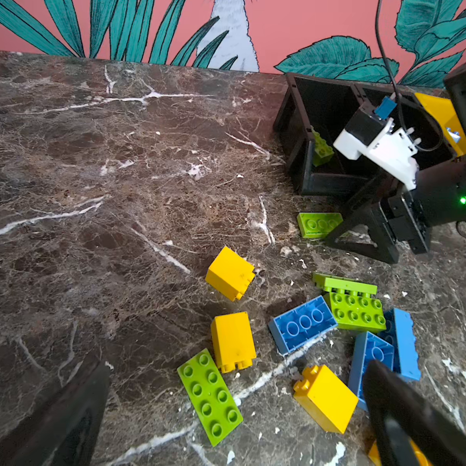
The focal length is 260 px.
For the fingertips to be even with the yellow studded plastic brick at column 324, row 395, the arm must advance 8.0cm.
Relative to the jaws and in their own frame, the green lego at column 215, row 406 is 1.3cm left, 14.4cm down and 7.4cm forward.
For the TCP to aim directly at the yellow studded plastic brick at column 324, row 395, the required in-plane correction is 8.2cm right and 14.0cm down.
